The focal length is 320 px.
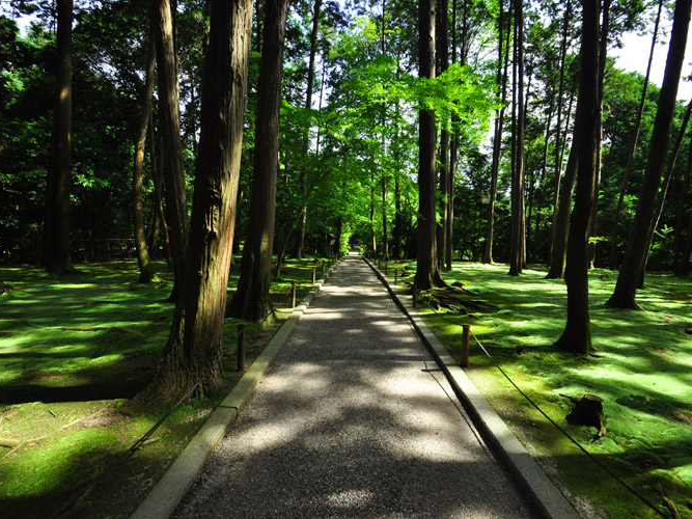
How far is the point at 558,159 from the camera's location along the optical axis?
2459 centimetres

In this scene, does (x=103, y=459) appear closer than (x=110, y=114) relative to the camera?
Yes

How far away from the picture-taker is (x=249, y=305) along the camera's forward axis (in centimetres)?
778

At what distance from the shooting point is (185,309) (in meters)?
4.08

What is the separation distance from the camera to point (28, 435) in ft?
10.6

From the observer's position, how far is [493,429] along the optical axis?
3.45 meters

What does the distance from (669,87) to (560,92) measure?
16.5 m

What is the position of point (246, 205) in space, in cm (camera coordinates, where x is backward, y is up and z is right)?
(-2295, 390, -713)

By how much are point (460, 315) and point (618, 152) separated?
37393 millimetres

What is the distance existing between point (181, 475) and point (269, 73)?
26.7ft

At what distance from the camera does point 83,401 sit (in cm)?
396

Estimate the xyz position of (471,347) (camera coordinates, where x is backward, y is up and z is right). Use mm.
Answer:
(-6447, -1796, 2572)

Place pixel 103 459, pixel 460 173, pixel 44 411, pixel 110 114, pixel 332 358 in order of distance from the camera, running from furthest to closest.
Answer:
1. pixel 460 173
2. pixel 110 114
3. pixel 332 358
4. pixel 44 411
5. pixel 103 459

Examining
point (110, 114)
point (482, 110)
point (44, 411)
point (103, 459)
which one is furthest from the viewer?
point (110, 114)

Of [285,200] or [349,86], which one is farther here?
[285,200]

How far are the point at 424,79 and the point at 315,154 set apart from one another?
604 centimetres

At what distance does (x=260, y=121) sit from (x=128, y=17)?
11.4m

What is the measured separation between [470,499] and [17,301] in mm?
12654

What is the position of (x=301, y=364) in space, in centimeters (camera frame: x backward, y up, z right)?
(-550, -183, -77)

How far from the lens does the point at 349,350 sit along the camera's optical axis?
6.25 meters

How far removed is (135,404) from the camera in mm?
3781

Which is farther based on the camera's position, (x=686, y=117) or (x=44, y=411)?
(x=686, y=117)

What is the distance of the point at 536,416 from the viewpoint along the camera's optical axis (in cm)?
375
